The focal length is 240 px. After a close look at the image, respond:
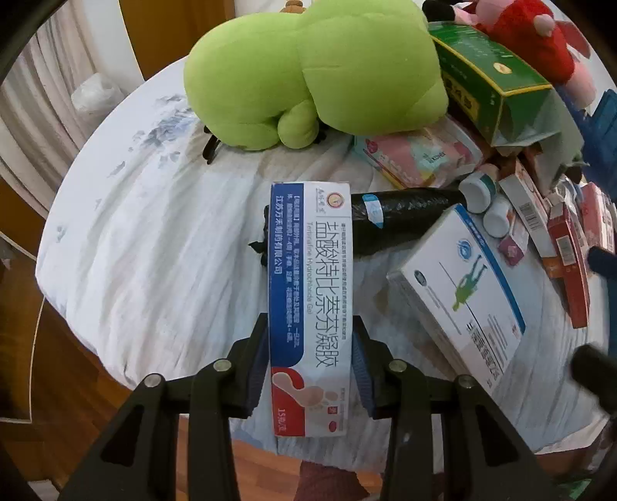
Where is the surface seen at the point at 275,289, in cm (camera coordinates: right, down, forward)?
(-1.4, 1.3, 10.4)

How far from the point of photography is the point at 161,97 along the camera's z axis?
291 mm

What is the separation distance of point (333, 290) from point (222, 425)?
0.232 ft

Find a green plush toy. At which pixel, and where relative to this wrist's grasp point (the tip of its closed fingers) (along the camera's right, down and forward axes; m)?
[316,73], offset (0.006, -0.156, -0.011)

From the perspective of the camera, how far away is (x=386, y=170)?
19.2cm

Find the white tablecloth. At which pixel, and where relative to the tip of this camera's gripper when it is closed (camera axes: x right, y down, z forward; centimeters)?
(154, 251), offset (-12.9, -4.2, 4.1)

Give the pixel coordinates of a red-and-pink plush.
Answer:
[531, 34]

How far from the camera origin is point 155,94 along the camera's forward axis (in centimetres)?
30.2

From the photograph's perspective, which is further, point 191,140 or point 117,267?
point 191,140

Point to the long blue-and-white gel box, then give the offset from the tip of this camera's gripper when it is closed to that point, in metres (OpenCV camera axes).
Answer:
(310, 308), offset (0.002, -0.014, -0.028)

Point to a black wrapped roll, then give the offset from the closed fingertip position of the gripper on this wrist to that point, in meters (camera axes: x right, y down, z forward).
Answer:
(401, 215), offset (0.065, -0.065, 0.022)

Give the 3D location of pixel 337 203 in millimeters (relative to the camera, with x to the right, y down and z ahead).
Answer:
(14, -26, 107)

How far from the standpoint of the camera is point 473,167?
7.26 inches

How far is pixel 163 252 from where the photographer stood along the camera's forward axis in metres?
0.17

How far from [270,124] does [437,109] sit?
136mm

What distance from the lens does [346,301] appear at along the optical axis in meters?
0.10

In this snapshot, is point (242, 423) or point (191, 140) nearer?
point (242, 423)

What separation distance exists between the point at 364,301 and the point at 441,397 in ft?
0.31

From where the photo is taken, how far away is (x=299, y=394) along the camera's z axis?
98 mm

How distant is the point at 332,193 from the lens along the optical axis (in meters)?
0.11

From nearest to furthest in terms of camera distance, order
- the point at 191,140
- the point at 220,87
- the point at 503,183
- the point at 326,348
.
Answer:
the point at 326,348 < the point at 220,87 < the point at 503,183 < the point at 191,140

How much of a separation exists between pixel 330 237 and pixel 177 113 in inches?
12.69
